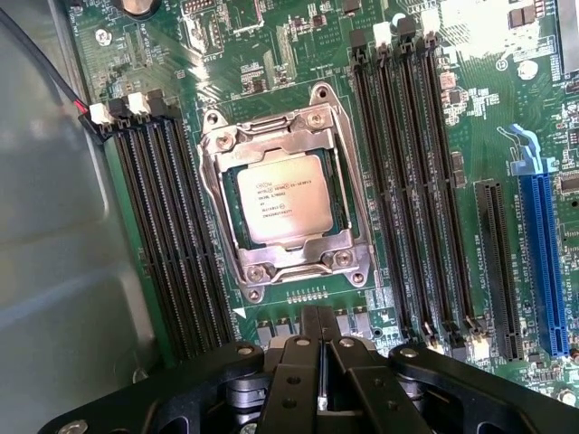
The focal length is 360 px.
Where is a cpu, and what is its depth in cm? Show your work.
Pixel: (282, 201)
Endpoints: (242, 210), (327, 189)
Apparent size = √((327 - 242)² + (210 - 189)²) = 88 px
Actual size ≈ 4.4 cm
Depth = focal length · actual size / apparent size = 360 · 4.4 / 88 = 18.0 cm
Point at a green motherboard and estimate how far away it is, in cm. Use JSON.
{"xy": [271, 54], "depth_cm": 17.5}
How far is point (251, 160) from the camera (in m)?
0.177
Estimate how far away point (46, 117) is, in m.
0.160
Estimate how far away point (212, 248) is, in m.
0.194
